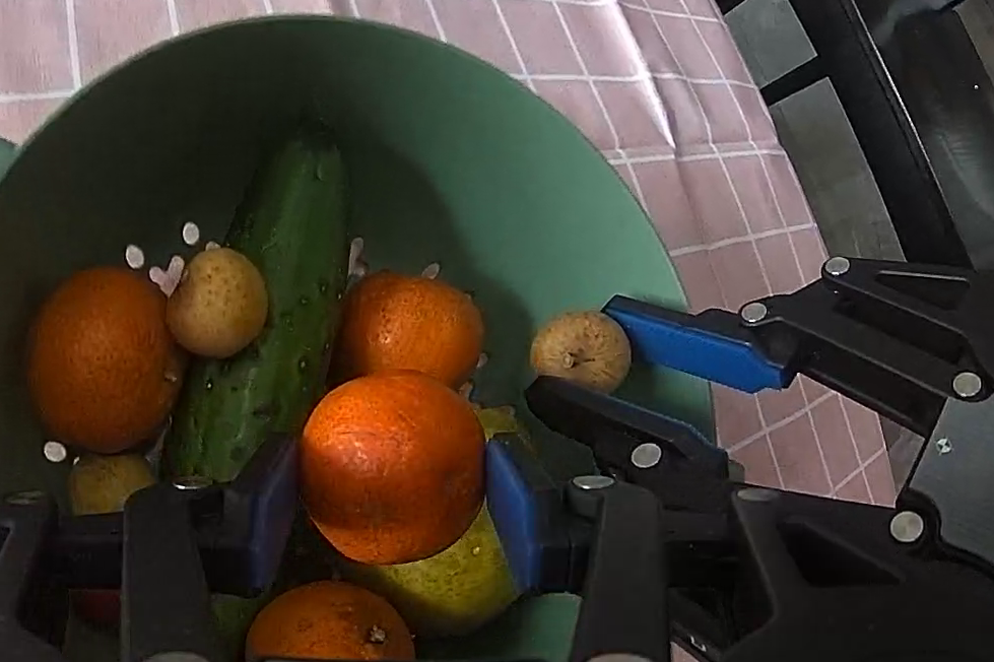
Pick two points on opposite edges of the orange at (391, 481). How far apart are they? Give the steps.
Real span ≈ 3.8 cm
Edge pixels: (391, 373), (391, 564)
Span in pixels = 564 - 373 = 191 px
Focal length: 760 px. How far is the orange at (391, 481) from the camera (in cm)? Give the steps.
Distance from the camera = focal length · real span / span in pixels = 760 · 3.8 / 191 = 15.1 cm
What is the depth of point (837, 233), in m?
1.222
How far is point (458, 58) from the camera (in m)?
0.202
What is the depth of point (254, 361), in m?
0.188
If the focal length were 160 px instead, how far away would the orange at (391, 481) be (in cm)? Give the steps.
Distance from the camera = focal length · real span / span in pixels = 160 · 3.8 / 191 = 3.2 cm
